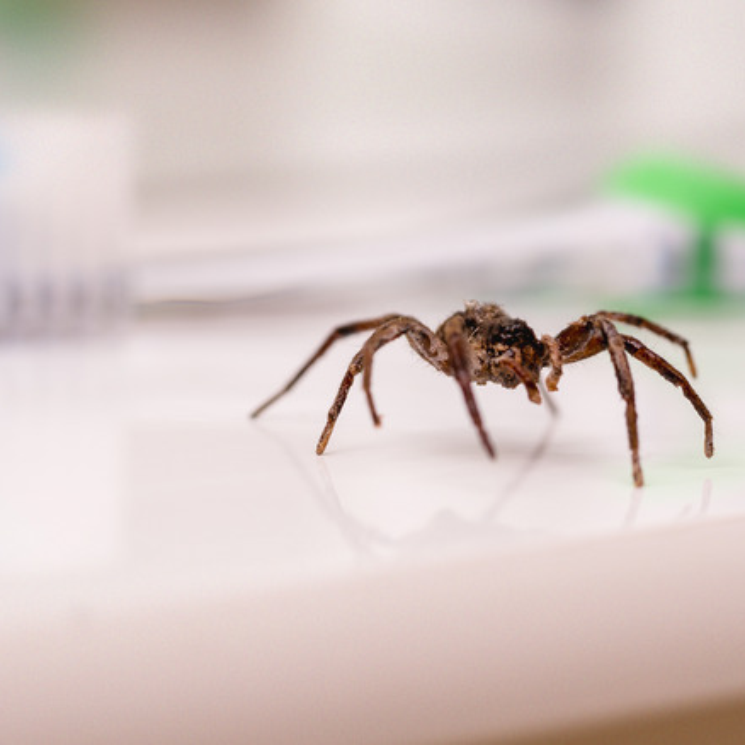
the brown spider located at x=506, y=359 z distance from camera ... 6 inches.
